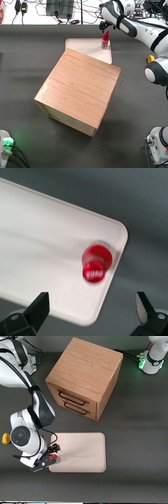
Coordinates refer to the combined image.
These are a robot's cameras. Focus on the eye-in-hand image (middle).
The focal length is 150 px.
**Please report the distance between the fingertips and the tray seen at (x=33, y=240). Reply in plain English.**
My estimate: 0.251 meters.

